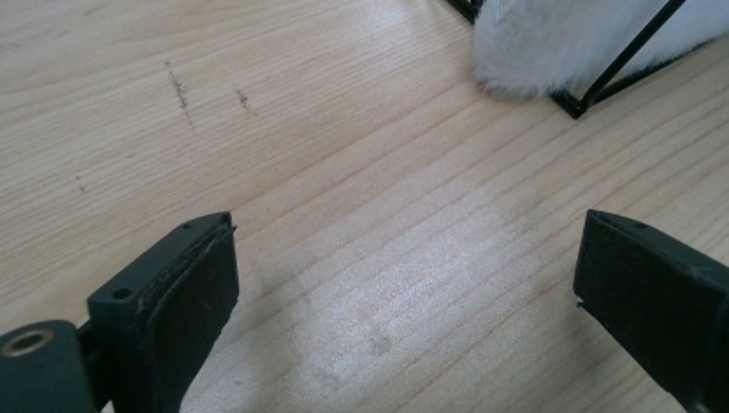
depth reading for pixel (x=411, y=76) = 14.5 cm.
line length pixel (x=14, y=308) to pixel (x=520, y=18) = 17.7 cm.
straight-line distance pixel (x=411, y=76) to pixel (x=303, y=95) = 4.2 cm.
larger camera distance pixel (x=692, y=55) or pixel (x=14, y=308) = Pixel (x=692, y=55).
